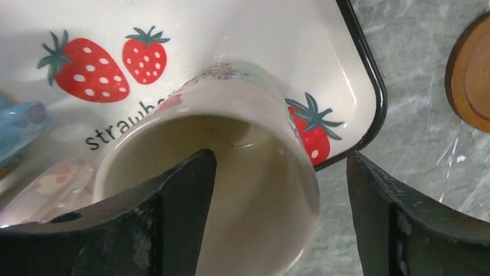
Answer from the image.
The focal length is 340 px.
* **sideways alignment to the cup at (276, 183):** Left 0.004 metres
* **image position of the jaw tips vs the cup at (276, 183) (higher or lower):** Higher
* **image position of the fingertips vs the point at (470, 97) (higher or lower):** Lower
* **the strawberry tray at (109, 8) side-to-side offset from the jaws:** Left 0.125 metres
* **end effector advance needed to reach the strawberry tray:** 0.126 metres
